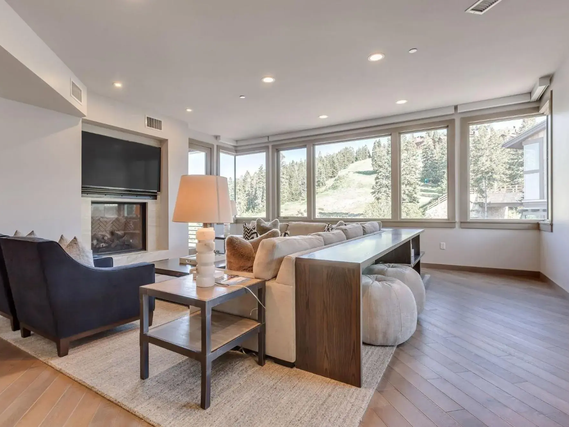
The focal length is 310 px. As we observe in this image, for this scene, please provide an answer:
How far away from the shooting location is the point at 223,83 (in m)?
3.88

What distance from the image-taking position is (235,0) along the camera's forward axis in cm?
236

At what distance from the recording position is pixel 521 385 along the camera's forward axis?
1.80 metres

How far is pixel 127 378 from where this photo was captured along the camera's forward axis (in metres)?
1.79

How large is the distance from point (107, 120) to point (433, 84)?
4.50 meters

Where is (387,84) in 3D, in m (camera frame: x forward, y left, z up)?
(4.03, -1.33, 1.67)

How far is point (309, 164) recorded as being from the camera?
6.43m

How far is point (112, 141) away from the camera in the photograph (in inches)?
180

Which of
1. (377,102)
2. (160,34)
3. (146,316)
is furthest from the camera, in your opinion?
(377,102)

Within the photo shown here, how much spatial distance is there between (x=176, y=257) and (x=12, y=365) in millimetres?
3588

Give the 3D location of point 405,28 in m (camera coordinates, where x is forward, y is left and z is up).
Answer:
(2.80, -1.08, 1.66)

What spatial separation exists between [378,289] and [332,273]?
0.68 metres

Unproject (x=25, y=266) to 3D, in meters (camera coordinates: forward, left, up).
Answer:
(2.06, 1.80, -0.37)

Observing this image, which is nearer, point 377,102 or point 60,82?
point 60,82

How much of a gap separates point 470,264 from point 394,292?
3408 millimetres

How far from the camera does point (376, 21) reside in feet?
8.82

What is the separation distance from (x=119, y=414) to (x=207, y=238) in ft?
3.22

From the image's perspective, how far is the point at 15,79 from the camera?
285 centimetres

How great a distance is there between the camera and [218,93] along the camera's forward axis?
4.22m

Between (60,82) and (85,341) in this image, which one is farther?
(60,82)

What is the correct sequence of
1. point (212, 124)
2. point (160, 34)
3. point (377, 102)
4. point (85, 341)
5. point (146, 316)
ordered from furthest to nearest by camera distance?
1. point (212, 124)
2. point (377, 102)
3. point (160, 34)
4. point (85, 341)
5. point (146, 316)

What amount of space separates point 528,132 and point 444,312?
3.35 m

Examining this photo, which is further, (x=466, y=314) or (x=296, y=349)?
(x=466, y=314)
